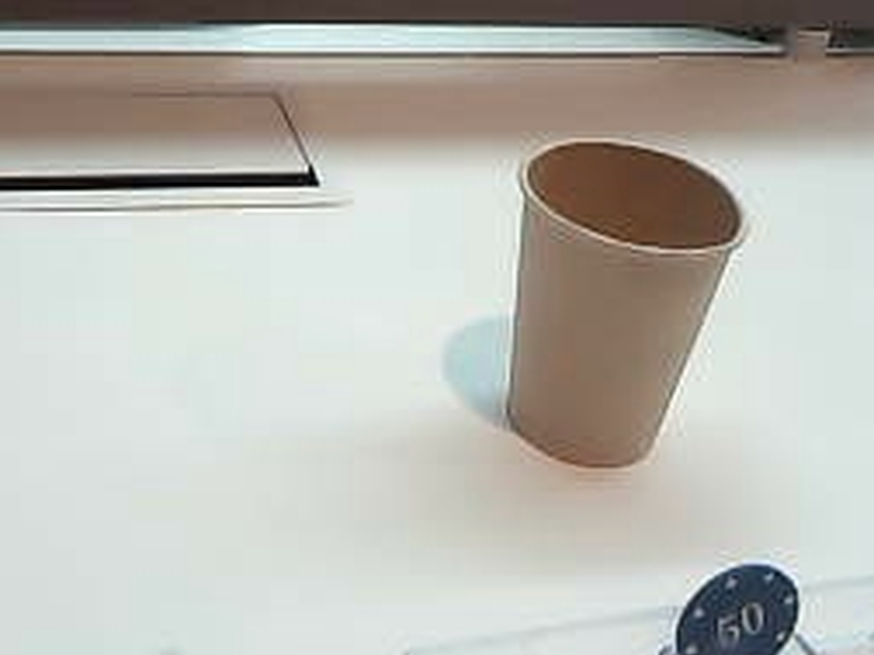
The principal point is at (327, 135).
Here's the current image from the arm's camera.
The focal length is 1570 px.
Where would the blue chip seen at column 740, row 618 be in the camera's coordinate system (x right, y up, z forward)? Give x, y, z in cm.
[11.4, -13.4, 43.6]
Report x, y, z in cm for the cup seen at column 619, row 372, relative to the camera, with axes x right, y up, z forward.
[9.3, -7.6, 50.2]
